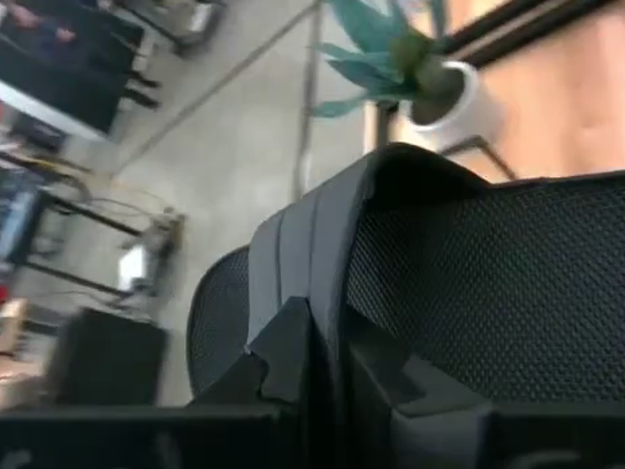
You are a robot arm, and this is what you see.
1. depth from camera for the spot at pixel (x=128, y=378)
7.7 feet
2. Report the point-to-point distance between the spot at pixel (x=128, y=378) and the spot at pixel (x=145, y=419).
8.7 feet
3. What's the front-to-back distance from the spot at pixel (x=446, y=379) to the spot at pixel (x=266, y=30), relative to the camera?
10.3 feet
4. From the camera, how far is the spot at pixel (x=295, y=132)?
8.1 feet
5. Report the depth value at the spot at pixel (x=93, y=337).
7.5 feet
6. Estimate the distance between the camera and the spot at pixel (x=429, y=145).
1.9 feet
